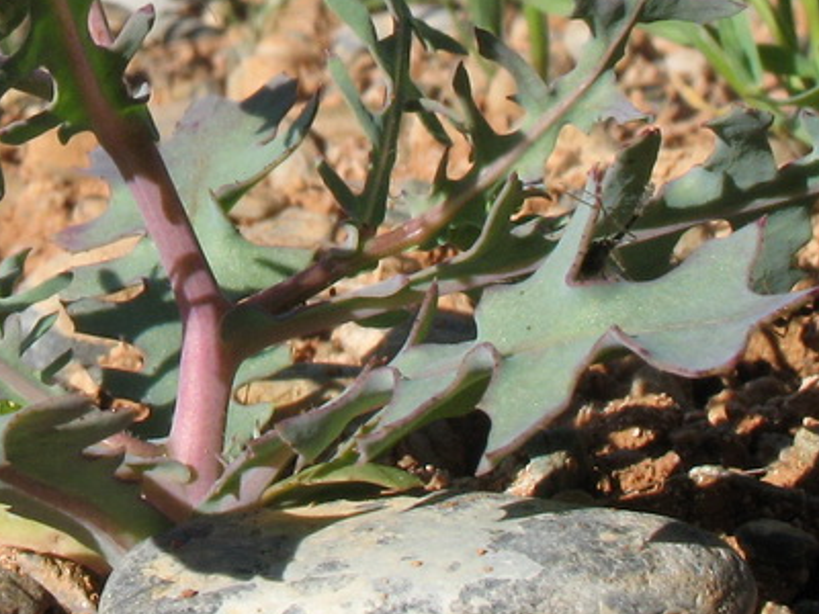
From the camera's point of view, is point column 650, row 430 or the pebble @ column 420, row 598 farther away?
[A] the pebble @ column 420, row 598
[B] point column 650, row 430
[B] point column 650, row 430

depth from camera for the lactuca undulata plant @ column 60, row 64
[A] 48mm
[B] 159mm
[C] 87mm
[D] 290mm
[D] 290mm

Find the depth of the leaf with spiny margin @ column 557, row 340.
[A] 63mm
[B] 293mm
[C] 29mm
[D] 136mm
[B] 293mm

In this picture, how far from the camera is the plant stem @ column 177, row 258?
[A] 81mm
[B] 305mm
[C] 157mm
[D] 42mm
[B] 305mm

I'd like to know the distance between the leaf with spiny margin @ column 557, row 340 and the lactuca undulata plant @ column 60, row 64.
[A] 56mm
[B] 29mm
[A] 56mm

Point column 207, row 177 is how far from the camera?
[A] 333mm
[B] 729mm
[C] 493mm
[A] 333mm

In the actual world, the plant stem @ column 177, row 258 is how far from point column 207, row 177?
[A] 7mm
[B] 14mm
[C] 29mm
[C] 29mm

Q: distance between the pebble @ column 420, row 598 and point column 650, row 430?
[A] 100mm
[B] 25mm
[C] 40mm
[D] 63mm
[D] 63mm

